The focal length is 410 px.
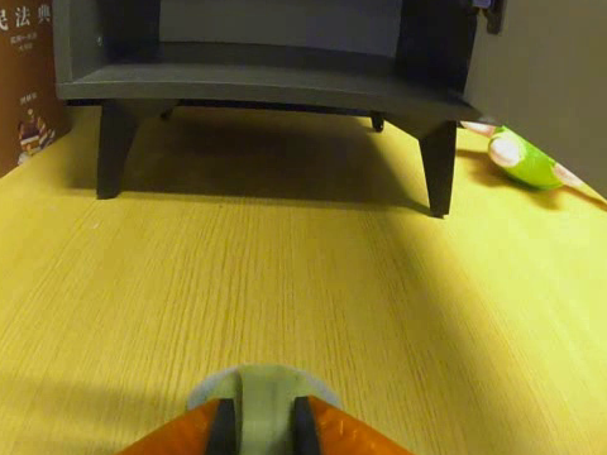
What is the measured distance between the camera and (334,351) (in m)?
0.25

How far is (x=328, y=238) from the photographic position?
36.2 cm

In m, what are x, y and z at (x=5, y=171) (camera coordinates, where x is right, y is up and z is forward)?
(-0.369, 0.078, 0.401)

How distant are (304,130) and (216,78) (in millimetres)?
292

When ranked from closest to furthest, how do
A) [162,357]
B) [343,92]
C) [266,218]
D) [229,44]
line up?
[162,357] → [343,92] → [266,218] → [229,44]

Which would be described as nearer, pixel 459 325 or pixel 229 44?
pixel 459 325

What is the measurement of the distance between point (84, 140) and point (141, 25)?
0.665 ft

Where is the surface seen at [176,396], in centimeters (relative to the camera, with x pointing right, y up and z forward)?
(-7.2, -11.3, 20.9)

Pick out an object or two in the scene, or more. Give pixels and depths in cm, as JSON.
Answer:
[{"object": "green toy", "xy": [525, 161], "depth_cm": 45.9}]

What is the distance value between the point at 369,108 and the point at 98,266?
0.26 m

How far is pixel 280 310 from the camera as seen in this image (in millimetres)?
281

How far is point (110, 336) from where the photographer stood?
0.783ft

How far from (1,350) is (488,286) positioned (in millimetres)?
384

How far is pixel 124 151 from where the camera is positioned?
375 millimetres

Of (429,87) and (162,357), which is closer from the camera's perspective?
(162,357)

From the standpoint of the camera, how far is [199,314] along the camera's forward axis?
0.27m

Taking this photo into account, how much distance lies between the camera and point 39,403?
0.597 feet

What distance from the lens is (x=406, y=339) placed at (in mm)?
269
